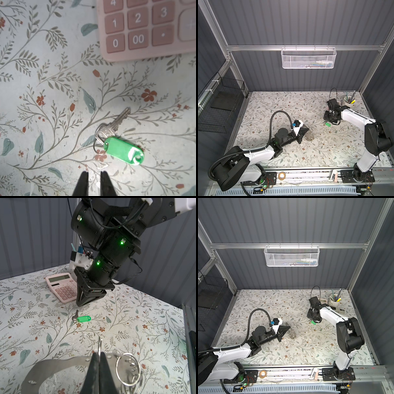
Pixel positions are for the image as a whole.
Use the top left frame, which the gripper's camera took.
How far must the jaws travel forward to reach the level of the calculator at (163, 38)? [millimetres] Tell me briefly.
Looks like 66 mm.
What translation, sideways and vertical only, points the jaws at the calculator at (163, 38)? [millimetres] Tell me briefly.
You'd go 65 mm right and 90 mm up.
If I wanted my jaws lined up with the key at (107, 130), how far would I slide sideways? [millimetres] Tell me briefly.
Close to 17 mm right.
